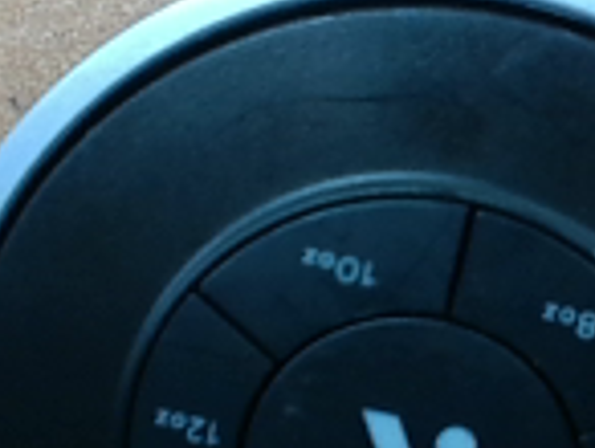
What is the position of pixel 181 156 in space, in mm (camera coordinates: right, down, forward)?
(-13, -7, 139)

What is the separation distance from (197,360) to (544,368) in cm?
3.9

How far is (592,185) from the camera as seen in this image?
13.3cm

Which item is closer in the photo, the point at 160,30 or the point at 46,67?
the point at 160,30

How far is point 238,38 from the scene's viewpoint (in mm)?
136

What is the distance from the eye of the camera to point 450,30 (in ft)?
0.433

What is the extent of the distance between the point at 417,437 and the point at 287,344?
1.8 centimetres

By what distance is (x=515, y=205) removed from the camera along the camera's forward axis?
135 millimetres

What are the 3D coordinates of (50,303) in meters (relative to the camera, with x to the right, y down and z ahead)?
(-0.028, 0.009, 0.145)

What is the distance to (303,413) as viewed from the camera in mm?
142

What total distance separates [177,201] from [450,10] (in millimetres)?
37

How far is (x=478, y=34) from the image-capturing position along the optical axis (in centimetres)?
13.2

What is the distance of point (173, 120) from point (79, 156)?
0.012m

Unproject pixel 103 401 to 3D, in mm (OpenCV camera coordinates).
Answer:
(-22, 21, 146)

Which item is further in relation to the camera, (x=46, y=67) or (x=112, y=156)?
(x=46, y=67)

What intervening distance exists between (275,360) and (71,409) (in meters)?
0.025

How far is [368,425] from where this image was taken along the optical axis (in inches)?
5.58

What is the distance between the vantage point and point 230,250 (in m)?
0.140

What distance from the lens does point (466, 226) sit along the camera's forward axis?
13.6 cm

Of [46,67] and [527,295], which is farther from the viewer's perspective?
[46,67]
